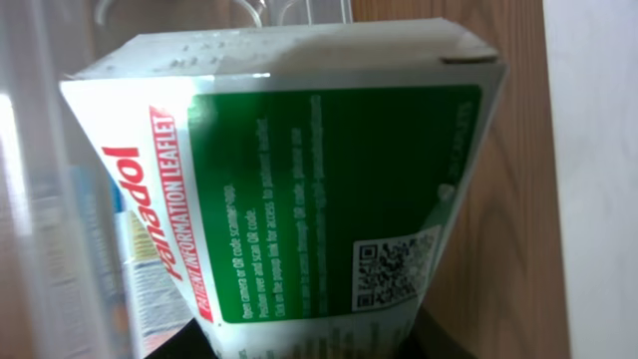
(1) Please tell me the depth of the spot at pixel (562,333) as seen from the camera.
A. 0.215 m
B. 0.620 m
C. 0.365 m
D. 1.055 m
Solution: C. 0.365 m
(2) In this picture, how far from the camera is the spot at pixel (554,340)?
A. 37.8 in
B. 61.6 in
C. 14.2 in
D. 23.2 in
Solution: C. 14.2 in
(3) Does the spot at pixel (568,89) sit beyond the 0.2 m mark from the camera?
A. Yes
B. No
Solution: A. Yes
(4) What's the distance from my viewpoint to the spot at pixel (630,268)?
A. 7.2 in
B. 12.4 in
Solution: B. 12.4 in
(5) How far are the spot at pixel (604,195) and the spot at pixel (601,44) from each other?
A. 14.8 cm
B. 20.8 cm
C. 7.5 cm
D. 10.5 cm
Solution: A. 14.8 cm
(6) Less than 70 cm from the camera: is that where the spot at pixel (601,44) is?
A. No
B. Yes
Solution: B. Yes
